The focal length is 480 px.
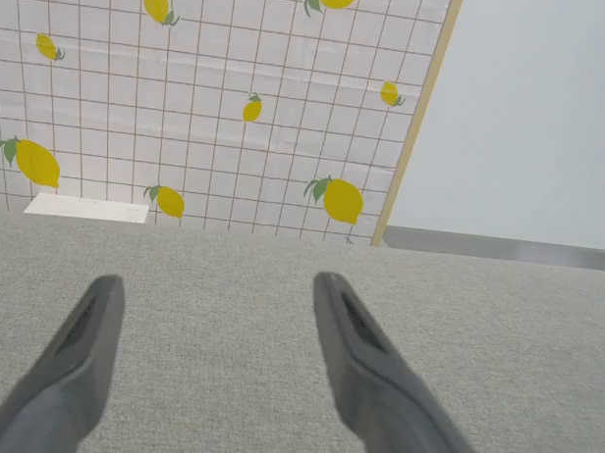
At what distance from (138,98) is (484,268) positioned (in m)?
0.572

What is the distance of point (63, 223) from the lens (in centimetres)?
36.5

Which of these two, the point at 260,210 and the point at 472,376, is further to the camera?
the point at 260,210

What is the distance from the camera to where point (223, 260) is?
362 mm

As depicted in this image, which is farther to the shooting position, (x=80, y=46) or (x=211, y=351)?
(x=80, y=46)

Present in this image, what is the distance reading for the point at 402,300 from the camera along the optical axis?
14.49 inches

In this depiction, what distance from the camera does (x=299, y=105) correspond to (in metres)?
0.813

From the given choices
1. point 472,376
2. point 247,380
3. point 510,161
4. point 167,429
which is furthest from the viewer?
point 510,161

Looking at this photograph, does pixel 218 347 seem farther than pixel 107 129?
No

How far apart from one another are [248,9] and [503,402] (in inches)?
25.16

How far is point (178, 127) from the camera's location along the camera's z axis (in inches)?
31.29

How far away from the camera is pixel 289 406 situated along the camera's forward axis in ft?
0.815

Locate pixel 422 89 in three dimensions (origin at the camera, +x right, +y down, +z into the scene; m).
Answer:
(0.183, -0.217, 0.838)

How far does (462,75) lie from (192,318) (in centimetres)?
89.0

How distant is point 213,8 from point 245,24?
5.2 cm

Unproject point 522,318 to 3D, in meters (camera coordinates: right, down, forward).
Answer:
(0.158, 0.068, 0.392)

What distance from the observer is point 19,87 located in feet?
2.353

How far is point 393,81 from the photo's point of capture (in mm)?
821

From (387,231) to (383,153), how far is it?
314 millimetres

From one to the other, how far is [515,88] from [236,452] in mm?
1018

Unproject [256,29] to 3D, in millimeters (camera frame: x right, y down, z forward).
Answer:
(-71, -298, 749)

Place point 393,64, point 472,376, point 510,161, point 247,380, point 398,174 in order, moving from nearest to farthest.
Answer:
point 247,380 < point 472,376 < point 393,64 < point 398,174 < point 510,161

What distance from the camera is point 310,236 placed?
3.009 ft
